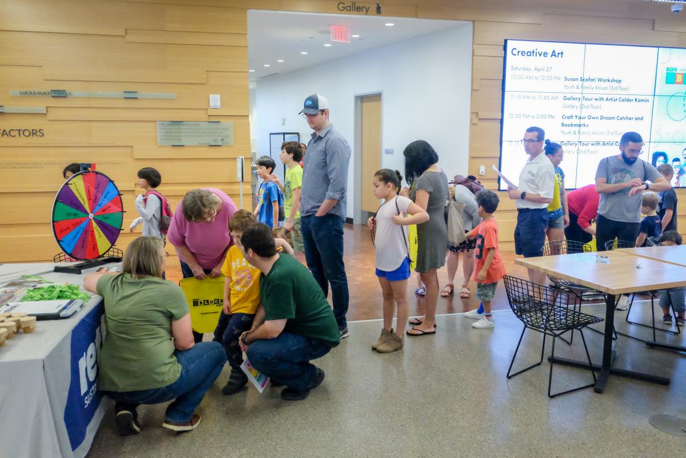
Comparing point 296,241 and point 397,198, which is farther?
point 296,241

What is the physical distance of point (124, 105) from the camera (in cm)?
591

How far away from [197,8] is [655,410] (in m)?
5.83

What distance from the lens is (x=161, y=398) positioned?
2.54 m

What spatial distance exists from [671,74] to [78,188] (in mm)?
8047

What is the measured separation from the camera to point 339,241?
12.5ft

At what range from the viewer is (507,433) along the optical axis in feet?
8.68

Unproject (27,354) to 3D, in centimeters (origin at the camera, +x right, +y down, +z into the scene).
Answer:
(-123, 49, 200)

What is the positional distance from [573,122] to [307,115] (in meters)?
5.00

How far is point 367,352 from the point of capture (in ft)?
12.1

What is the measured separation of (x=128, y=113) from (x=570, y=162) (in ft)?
19.5

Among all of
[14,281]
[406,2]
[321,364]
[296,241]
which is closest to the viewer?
[14,281]

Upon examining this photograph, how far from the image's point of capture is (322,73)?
10.7 meters

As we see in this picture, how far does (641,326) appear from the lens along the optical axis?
166 inches

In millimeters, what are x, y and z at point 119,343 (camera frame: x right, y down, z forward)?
(-1062, 546, 2434)

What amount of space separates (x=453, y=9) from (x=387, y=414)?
5.63 meters

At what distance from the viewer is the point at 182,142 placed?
6086mm

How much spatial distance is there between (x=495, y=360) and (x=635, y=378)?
2.80 feet

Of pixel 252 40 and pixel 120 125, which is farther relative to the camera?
pixel 252 40

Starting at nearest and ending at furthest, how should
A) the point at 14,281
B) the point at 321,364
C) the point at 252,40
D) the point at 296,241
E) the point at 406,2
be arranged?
the point at 14,281, the point at 321,364, the point at 296,241, the point at 406,2, the point at 252,40

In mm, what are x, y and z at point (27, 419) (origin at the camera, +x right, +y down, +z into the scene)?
(-1217, 734, 1970)

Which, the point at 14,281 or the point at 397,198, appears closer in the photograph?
the point at 14,281

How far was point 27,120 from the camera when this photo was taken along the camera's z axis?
569 cm
